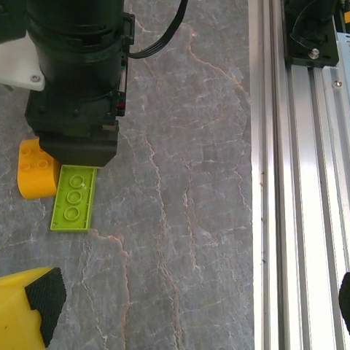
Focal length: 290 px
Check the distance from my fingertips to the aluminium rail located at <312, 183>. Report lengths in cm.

24.6cm

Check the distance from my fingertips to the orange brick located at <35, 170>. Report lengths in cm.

23.4cm

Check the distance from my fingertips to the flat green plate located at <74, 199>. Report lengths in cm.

21.1cm

